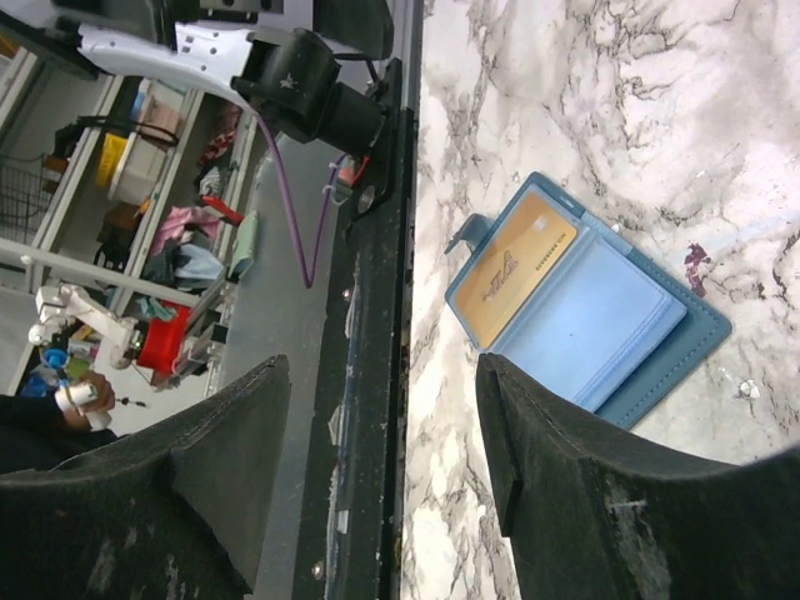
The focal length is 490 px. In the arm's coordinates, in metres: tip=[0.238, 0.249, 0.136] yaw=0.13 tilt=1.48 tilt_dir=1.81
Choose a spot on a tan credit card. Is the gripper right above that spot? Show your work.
Tan credit card: pixel (534, 236)
Where the gripper would land: (618, 439)
Offset right in the picture ≈ -0.015 m
Offset up in the picture ≈ 0.119 m
Picture right, in the arm's axes = (cos(yaw), sin(yaw)) = (cos(0.13), sin(0.13)) = (0.992, 0.130)
Picture up, in the arm's axes = (-sin(yaw), cos(yaw)) = (-0.130, 0.992)
Move = offset right × picture right + offset up × picture up = -0.015 × (0.992, 0.130) + 0.119 × (-0.130, 0.992) = (-0.030, 0.116) m
New position = tip + move = (0.238, 0.249) + (-0.030, 0.116) = (0.208, 0.365) m
Length of the move = √((-0.030)² + 0.116²) = 0.120 m
Lined up (within 0.02 m)? 0.120 ≥ 0.02, so no
